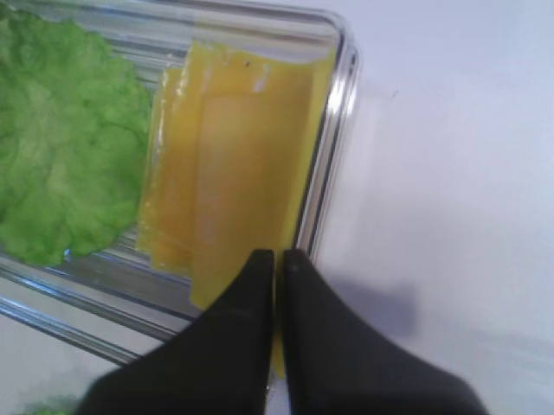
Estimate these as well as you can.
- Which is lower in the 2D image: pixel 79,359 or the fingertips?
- pixel 79,359
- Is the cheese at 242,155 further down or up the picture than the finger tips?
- up
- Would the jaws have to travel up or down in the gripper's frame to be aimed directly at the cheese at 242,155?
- up
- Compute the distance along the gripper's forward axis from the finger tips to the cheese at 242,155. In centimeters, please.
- 5.2 cm
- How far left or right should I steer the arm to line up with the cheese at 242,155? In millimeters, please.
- 13 mm to the left
